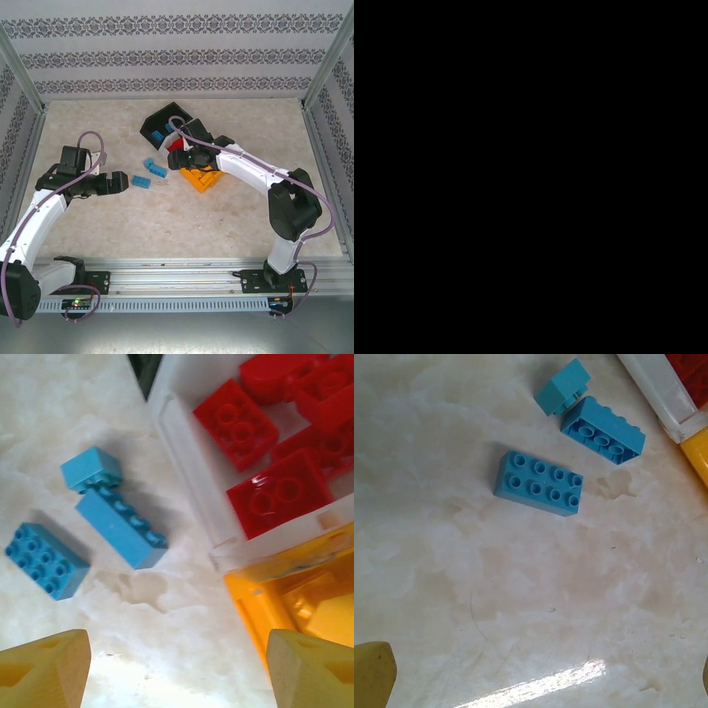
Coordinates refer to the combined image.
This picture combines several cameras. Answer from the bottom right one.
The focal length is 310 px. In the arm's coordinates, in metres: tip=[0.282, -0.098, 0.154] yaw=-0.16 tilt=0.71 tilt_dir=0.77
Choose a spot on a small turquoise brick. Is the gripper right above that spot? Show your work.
Small turquoise brick: pixel (563, 386)
Spot straight below the gripper: (457, 611)
Offset right in the image ≈ 0.063 m
Offset up in the image ≈ 0.165 m
Image right, in the arm's axes = (cos(yaw), sin(yaw)) = (cos(-0.16), sin(-0.16)) = (0.987, -0.159)
Image up, in the arm's axes = (-sin(yaw), cos(yaw)) = (0.159, 0.987)
Move = offset right × image right + offset up × image up = 0.063 × (0.987, -0.159) + 0.165 × (0.159, 0.987) = (0.088, 0.153) m
Target = tip + move = (0.282, -0.098) + (0.088, 0.153) = (0.370, 0.055) m
Distance to move = √(0.088² + 0.153²) = 0.177 m
Lined up (within 0.02 m)? 0.177 ≥ 0.02, so no
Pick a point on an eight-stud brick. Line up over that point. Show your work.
Eight-stud brick: pixel (538, 483)
Spot straight below the gripper: (457, 611)
Offset right in the image ≈ 0.049 m
Offset up in the image ≈ 0.092 m
Image right, in the arm's axes = (cos(yaw), sin(yaw)) = (cos(-0.16), sin(-0.16)) = (0.987, -0.159)
Image up, in the arm's axes = (-sin(yaw), cos(yaw)) = (0.159, 0.987)
Move = offset right × image right + offset up × image up = 0.049 × (0.987, -0.159) + 0.092 × (0.159, 0.987) = (0.063, 0.083) m
Target = tip + move = (0.282, -0.098) + (0.063, 0.083) = (0.345, -0.015) m
Distance to move = √(0.063² + 0.083²) = 0.104 m
Lined up before the move (within 0.02 m)? 0.104 ≥ 0.02, so no
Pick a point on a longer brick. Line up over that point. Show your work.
Longer brick: pixel (603, 429)
Spot straight below the gripper: (457, 611)
Offset right in the image ≈ 0.099 m
Offset up in the image ≈ 0.140 m
Image right, in the arm's axes = (cos(yaw), sin(yaw)) = (cos(-0.16), sin(-0.16)) = (0.987, -0.159)
Image up, in the arm's axes = (-sin(yaw), cos(yaw)) = (0.159, 0.987)
Move = offset right × image right + offset up × image up = 0.099 × (0.987, -0.159) + 0.140 × (0.159, 0.987) = (0.120, 0.122) m
Target = tip + move = (0.282, -0.098) + (0.120, 0.122) = (0.402, 0.024) m
Distance to move = √(0.120² + 0.122²) = 0.171 m
Lined up before the move (within 0.02 m)? 0.171 ≥ 0.02, so no
